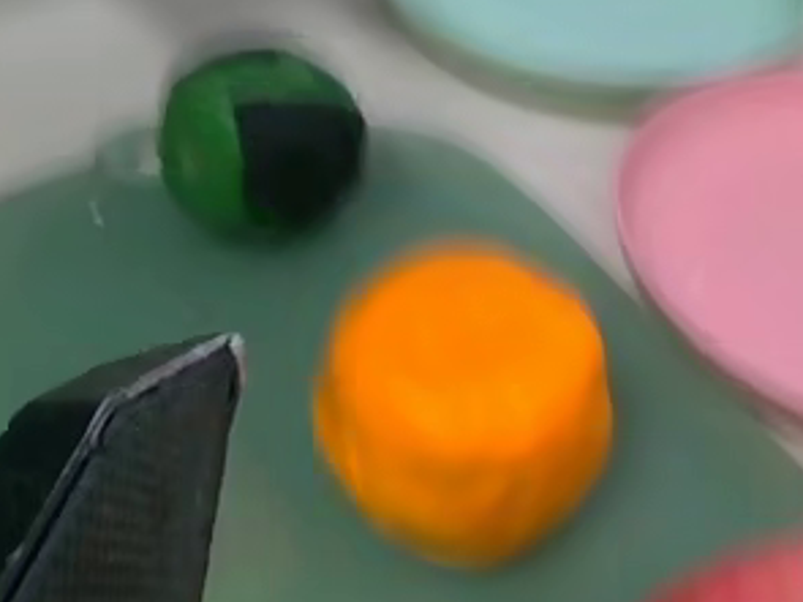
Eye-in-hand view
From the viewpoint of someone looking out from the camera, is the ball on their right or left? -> Left.
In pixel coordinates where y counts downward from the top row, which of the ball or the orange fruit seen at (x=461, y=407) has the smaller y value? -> The ball.
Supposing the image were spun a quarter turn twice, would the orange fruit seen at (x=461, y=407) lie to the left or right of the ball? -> Left.
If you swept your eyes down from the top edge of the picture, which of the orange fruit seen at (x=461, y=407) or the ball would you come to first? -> The ball.
